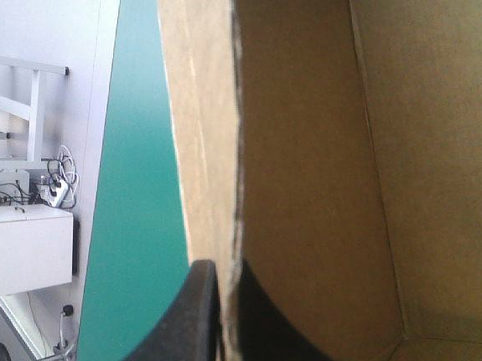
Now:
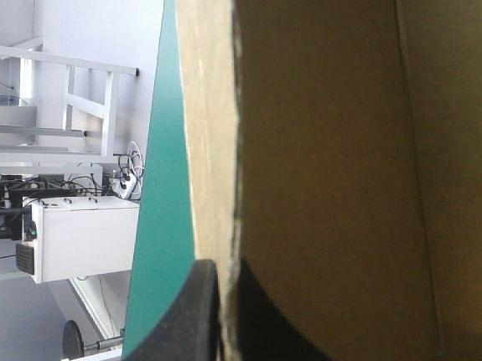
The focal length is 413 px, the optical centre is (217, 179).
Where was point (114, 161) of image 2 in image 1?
[42, 166]
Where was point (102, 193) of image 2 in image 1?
[29, 202]
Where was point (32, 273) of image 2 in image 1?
out of view
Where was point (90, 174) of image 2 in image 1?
[15, 181]
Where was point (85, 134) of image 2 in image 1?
[8, 136]
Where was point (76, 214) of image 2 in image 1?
[3, 226]
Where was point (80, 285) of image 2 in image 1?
[8, 303]
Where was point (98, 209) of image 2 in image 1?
[27, 220]
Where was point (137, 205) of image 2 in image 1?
[71, 214]
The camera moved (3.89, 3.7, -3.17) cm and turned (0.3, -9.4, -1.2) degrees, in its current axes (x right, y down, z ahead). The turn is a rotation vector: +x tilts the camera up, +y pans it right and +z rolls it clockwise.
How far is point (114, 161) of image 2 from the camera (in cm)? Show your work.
Same point in image 1: (42, 166)
Lens distortion: small
Corrected for the turn = (42, 166) rotated by (-0.3, 9.4, 1.2) degrees = (118, 166)
Shift in y = 166 − 161 = 5 px, too small to triangulate
Depth by eye ≈ 256.4 cm
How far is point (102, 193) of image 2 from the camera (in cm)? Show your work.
Same point in image 1: (29, 202)
Lens distortion: small
Corrected for the turn = (29, 202) rotated by (-0.3, 9.4, 1.2) degrees = (105, 200)
Shift in y = 200 − 193 = 7 px, too small to triangulate
Depth by eye ≈ 268.6 cm
